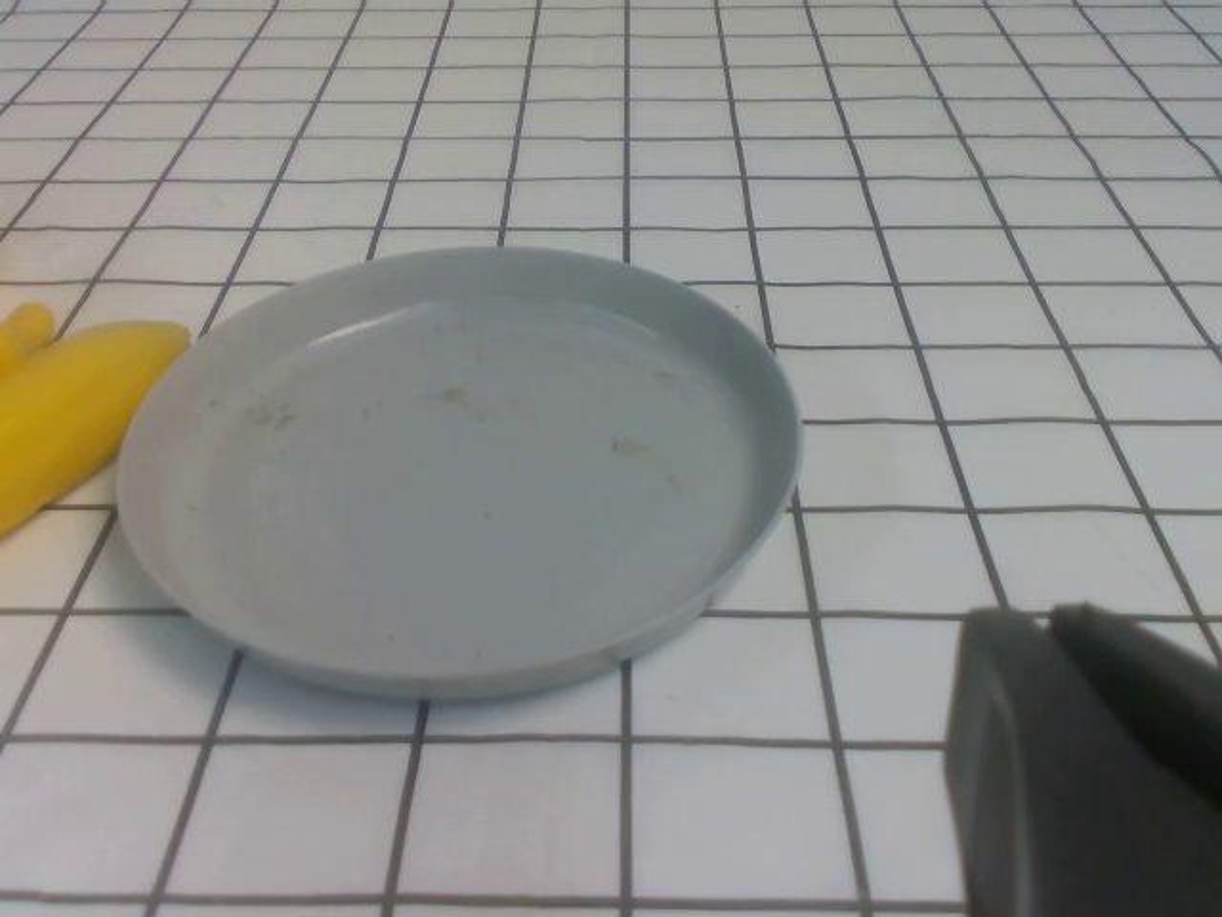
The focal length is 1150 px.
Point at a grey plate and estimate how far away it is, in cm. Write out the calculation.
Location: (461, 461)
Edge pixels: (117, 474), (797, 474)
Apparent size = 797 - 117 = 680 px
Real size ≈ 19.2 cm
Depth = focal length × real size / apparent size = 1150 × 19.2 / 680 = 32.5 cm
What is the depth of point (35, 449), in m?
0.33
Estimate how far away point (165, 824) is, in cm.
26.5
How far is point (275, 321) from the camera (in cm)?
39.2
